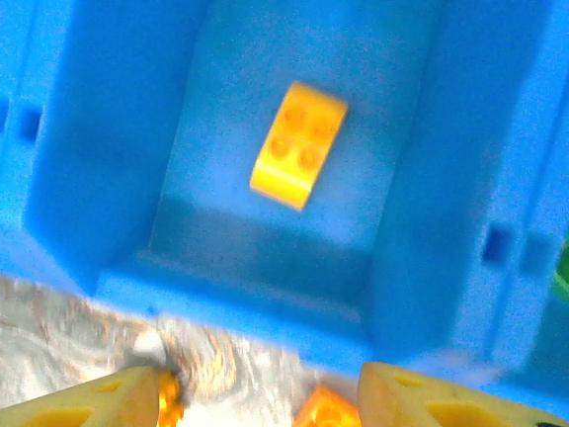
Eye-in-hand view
Operator: Taking the chunky orange-yellow brick near column 310, row 116 as reference, does the blue container near column 132, row 108 lie to the right or left of it in the picture? Answer in JSON.
Robot: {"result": "left"}
Operator: Which vertical direction in the image takes the gripper toward the blue container near column 132, row 108, down or up? Answer in JSON.
Robot: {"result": "up"}
